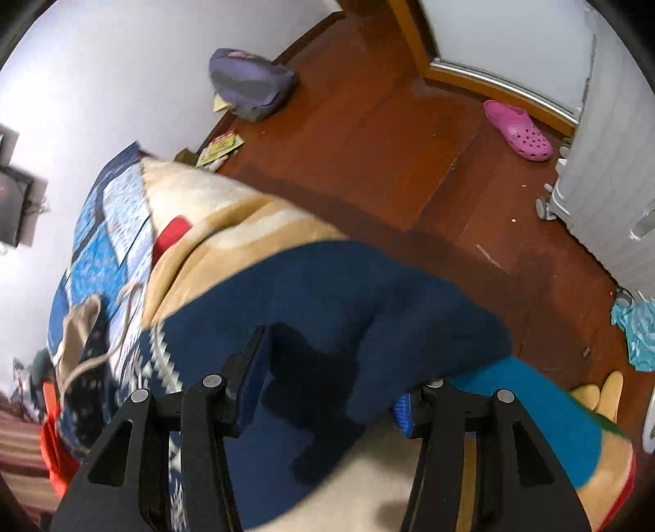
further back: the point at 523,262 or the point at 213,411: the point at 523,262
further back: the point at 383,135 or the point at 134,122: the point at 134,122
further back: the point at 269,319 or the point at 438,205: the point at 438,205
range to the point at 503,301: 17.4 in
